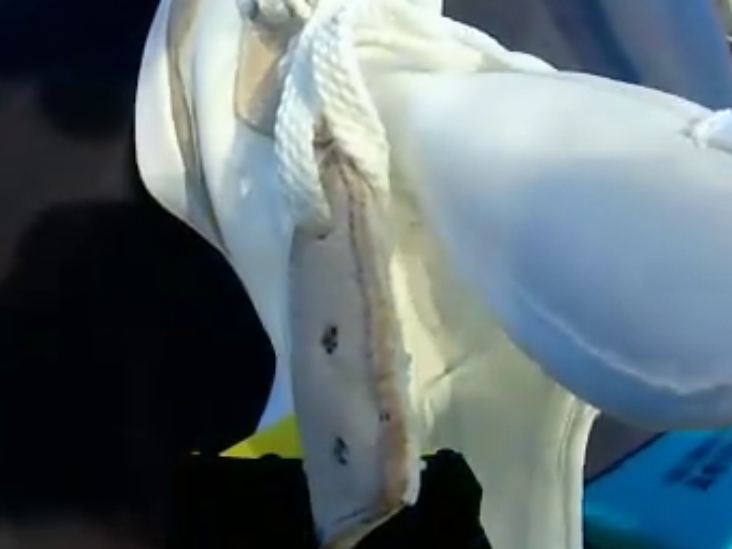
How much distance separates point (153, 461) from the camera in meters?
0.178

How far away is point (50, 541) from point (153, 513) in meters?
0.060

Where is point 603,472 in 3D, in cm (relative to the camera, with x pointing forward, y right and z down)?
(31.1, 19.5, 16.4)

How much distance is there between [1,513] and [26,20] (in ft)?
0.798

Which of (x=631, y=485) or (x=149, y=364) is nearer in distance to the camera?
(x=149, y=364)

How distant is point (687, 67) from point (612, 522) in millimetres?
505

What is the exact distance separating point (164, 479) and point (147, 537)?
0.116ft

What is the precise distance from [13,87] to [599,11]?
45.1cm

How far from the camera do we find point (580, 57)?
0.308 meters

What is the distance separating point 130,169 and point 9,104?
0.071m

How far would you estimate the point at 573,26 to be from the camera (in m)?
0.308

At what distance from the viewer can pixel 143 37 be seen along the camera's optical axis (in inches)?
6.95

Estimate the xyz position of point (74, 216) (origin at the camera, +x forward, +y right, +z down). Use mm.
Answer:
(166, -125, -23)

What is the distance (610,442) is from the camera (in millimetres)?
313

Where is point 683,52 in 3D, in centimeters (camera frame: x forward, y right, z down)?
(41.7, 40.7, -26.2)

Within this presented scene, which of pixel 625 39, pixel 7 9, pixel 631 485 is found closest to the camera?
pixel 7 9

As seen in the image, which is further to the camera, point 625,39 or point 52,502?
point 625,39

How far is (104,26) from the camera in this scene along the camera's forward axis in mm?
168

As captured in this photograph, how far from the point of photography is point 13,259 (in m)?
0.153

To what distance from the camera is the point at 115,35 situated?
0.559 feet

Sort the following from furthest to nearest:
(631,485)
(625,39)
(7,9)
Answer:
1. (625,39)
2. (631,485)
3. (7,9)

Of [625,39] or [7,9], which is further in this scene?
[625,39]

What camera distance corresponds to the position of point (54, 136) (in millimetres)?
161
